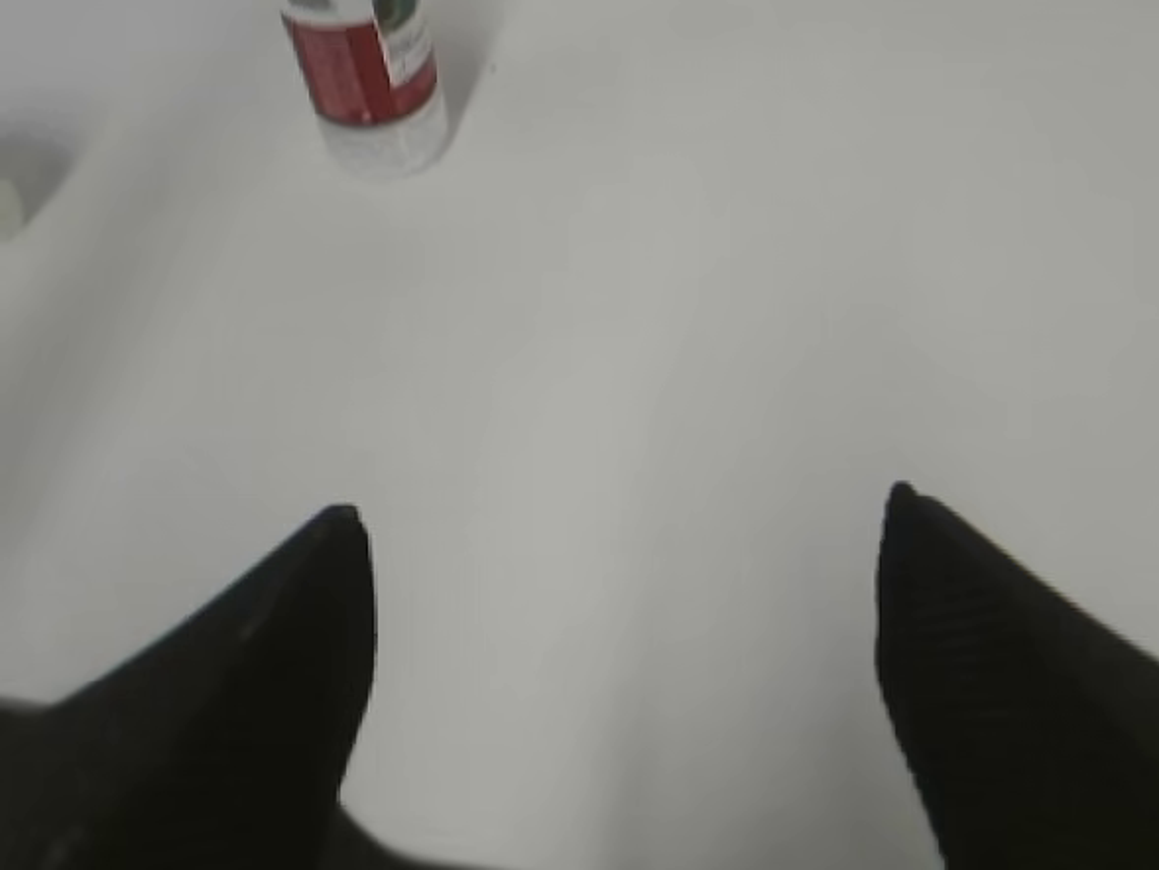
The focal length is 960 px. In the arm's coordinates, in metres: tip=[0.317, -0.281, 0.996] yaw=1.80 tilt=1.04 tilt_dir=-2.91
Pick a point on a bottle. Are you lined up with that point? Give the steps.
Bottle: at (357, 42)
Going straight down, the gripper lands at: (626, 859)
Offset right in the picture: about -0.111 m
Offset up in the picture: about 0.309 m
Picture right, in the arm's axes = (cos(yaw), sin(yaw)) = (cos(1.80), sin(1.80)) = (-0.227, 0.974)
Picture up, in the arm's axes = (-sin(yaw), cos(yaw)) = (-0.974, -0.227)
Move = offset right * picture right + offset up * picture up = -0.111 * (-0.227, 0.974) + 0.309 * (-0.974, -0.227) = (-0.276, -0.178) m
Goal = tip + move = (0.317, -0.281) + (-0.276, -0.178) = (0.041, -0.459) m
Length of the move = sqrt((-0.276)^2 + (-0.178)^2) = 0.328 m
Lined up (within 0.02 m)? 0.328 >= 0.02, so no
